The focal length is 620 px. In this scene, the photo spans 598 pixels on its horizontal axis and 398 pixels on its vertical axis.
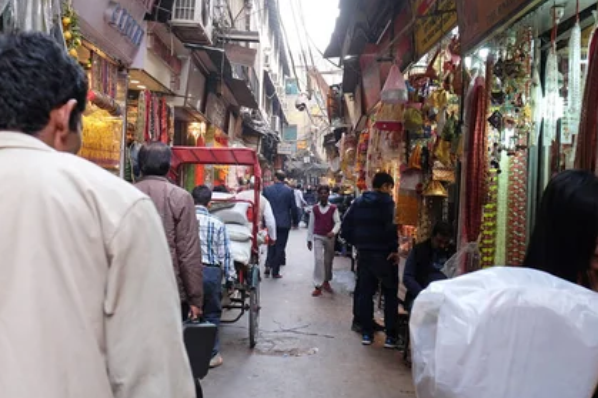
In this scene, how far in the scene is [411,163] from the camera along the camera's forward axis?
7.39 metres

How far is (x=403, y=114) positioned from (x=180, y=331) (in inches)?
274

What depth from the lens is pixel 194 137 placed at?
552 inches

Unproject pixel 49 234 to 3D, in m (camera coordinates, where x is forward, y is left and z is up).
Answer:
(1.21, 0.49, -0.07)

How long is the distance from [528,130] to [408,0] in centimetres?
415

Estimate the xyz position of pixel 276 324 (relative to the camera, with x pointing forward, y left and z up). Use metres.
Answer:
(8.25, 0.31, -1.69)

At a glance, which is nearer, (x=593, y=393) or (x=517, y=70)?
(x=593, y=393)

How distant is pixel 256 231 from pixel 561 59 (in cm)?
394

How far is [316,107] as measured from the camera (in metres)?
56.3

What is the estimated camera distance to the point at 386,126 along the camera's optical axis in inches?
321

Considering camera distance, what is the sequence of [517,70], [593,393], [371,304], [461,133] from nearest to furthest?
[593,393] < [517,70] < [461,133] < [371,304]

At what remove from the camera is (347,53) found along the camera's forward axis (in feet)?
43.1

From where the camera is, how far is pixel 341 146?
2067 centimetres

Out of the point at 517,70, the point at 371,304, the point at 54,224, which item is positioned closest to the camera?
the point at 54,224

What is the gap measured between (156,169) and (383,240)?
3555 millimetres

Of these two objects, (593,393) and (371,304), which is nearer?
(593,393)

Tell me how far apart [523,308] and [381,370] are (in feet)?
15.4

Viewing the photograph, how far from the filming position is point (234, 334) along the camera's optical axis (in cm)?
768

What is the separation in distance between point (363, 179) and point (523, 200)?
25.6 feet

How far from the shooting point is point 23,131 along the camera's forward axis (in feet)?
4.49

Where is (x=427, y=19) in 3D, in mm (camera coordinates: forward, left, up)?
(7235, -1499, 2099)

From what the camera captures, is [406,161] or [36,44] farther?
[406,161]

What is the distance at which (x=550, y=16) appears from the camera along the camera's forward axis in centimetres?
498
